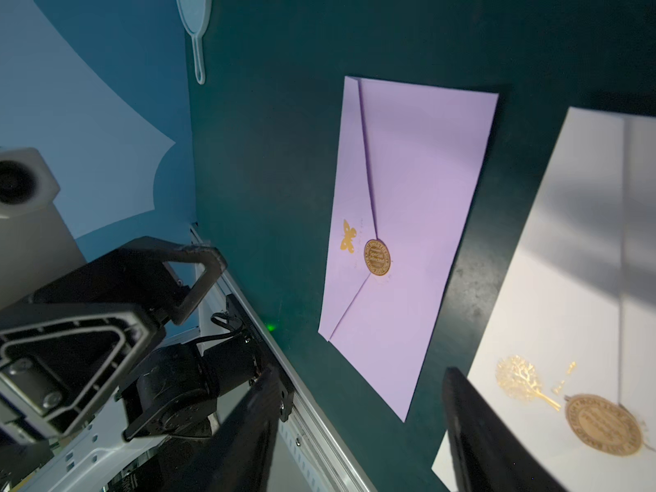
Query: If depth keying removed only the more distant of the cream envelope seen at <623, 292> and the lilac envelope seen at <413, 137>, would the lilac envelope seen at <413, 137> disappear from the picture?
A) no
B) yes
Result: B
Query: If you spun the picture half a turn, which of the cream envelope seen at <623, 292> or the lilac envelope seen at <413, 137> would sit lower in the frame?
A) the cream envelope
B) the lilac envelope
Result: B
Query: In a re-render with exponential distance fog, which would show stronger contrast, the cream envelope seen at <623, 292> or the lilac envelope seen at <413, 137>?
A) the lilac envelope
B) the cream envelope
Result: B
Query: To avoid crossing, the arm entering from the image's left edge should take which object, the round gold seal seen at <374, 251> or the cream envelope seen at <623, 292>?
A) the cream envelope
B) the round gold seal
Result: B
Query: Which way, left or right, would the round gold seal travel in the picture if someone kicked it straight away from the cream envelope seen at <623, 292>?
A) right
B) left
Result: B
